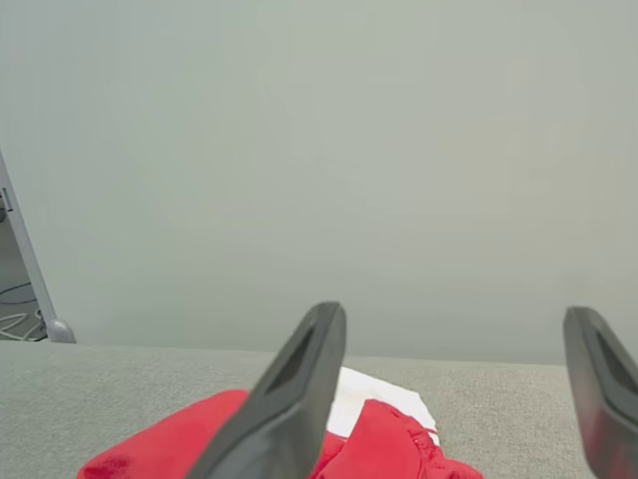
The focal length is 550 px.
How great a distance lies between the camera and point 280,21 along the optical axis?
24.76 inches

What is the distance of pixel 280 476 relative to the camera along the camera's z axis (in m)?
0.078

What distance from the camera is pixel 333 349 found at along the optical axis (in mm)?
99

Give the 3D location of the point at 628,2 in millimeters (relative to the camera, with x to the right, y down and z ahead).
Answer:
(285, -223, 474)

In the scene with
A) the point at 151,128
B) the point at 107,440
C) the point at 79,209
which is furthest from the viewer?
the point at 79,209

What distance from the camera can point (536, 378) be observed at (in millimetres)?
424

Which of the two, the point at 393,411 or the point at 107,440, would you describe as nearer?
the point at 393,411

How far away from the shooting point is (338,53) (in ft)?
2.012

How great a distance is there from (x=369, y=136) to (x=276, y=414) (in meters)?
0.570

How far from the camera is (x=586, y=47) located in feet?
1.646

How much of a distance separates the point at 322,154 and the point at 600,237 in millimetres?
331

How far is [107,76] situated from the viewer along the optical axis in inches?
29.54

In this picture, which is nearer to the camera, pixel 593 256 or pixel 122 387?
pixel 122 387

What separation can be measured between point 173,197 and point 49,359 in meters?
0.275

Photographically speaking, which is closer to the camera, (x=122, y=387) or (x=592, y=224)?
(x=122, y=387)

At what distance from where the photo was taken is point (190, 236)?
78.7cm

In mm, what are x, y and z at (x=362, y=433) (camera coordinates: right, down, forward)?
(22, 100, 280)

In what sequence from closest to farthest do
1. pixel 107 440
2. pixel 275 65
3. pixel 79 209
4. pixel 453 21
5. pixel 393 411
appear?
1. pixel 393 411
2. pixel 107 440
3. pixel 453 21
4. pixel 275 65
5. pixel 79 209

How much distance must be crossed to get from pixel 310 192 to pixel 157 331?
13.97 inches

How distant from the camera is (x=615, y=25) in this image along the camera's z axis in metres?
0.485

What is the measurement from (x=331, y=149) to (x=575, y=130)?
10.83 inches

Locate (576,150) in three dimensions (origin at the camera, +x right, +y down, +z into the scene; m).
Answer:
(0.266, -0.094, 0.537)

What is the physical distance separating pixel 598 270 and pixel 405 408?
1.145 feet
